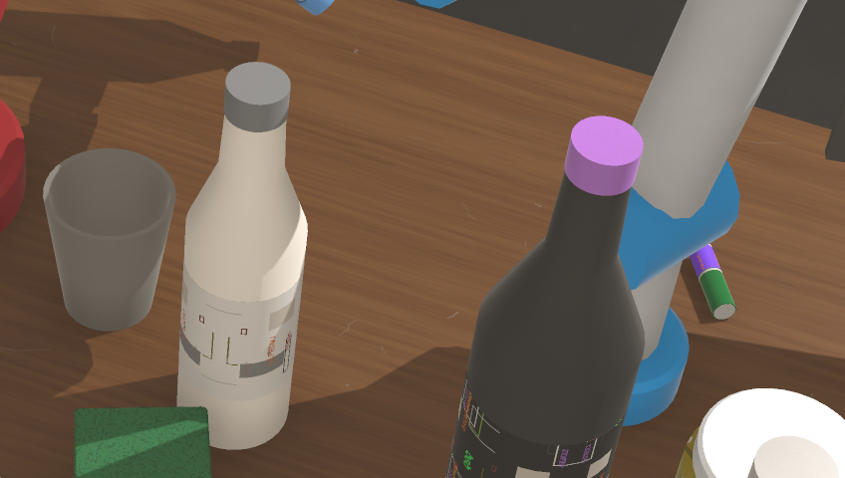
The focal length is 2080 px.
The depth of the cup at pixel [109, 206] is 114.9 centimeters.
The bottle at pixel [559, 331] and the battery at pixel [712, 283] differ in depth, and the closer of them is the bottle.
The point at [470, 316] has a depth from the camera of 118.5 centimeters.
